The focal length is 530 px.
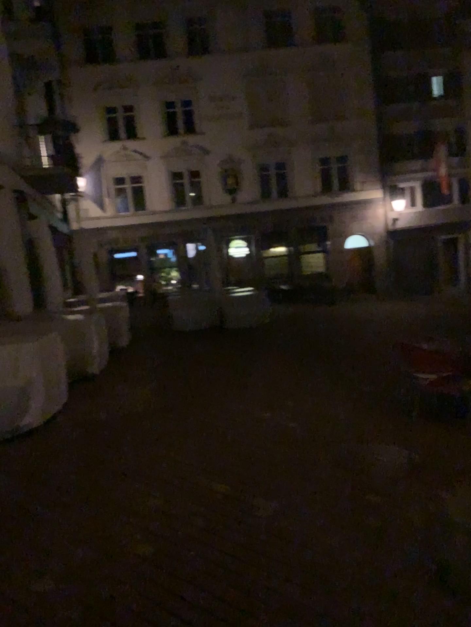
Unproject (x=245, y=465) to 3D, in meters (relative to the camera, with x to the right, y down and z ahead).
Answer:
(0.09, 1.27, 4.21)

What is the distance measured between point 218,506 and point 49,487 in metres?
1.32

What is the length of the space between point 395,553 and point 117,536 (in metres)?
1.60

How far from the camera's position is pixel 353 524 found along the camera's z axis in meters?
3.22

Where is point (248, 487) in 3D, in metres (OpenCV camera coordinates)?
(0.10, 1.31, 3.80)

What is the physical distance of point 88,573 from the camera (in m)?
2.78

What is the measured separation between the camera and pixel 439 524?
3064 millimetres

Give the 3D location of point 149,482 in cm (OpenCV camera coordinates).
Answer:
(-63, 131, 392)

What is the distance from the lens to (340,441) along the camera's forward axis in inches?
185

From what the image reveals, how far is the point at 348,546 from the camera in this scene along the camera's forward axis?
2.97 m

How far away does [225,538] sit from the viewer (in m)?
3.10

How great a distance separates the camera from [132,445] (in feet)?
15.4

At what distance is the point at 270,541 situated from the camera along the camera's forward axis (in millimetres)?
3057

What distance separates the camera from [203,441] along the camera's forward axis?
4789 mm
